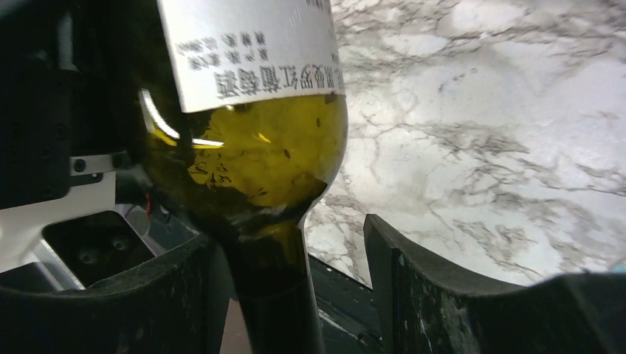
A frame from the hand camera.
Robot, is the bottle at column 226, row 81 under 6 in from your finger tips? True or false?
True.

